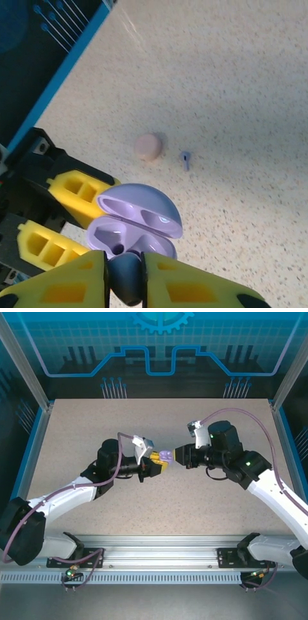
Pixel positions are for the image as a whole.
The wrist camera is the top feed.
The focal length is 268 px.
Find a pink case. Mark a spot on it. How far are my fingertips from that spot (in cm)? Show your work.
Where the fingertips would meet: pixel (125, 265), depth: about 9.3 cm
Pink case: pixel (148, 146), depth: about 45.0 cm
Ahead = object depth - fingertip depth = 45.0 - 9.3 = 35.7 cm
Right of the fingertips: about 4.3 cm
Down from the fingertips: about -6.8 cm
Total distance = sqrt(ahead^2 + right^2 + down^2) = sqrt(35.7^2 + 4.3^2 + (-6.8)^2) = 36.6 cm
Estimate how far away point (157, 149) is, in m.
0.44
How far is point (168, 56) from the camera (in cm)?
54.0
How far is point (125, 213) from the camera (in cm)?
13.8
